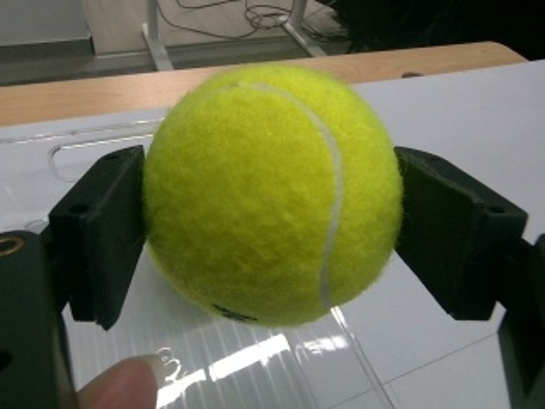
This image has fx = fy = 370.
At what distance from the camera does the tennis ball appear? Roughly is fine.
Answer: 0.08m
Set the gripper width for the tennis ball: how wide is it? Roughly is fine.
Answer: 0.07m
